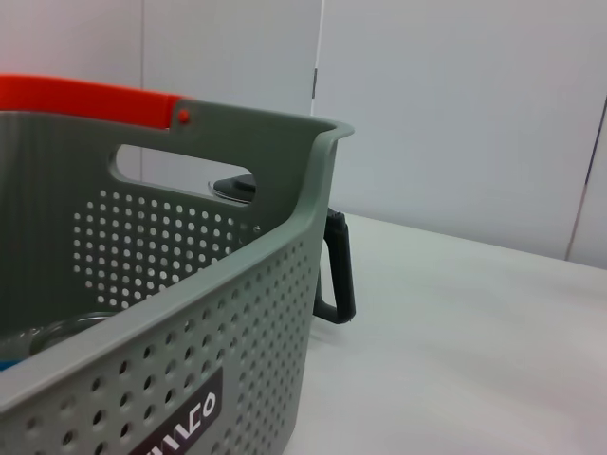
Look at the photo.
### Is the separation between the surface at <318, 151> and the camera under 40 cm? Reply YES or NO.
YES

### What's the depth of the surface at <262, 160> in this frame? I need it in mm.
356 mm

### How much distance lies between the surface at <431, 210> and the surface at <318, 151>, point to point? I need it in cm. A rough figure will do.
61 cm

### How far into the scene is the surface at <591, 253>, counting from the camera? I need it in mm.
775 mm

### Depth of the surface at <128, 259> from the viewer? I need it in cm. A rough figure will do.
41 cm

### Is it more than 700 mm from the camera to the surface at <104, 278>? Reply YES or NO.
NO

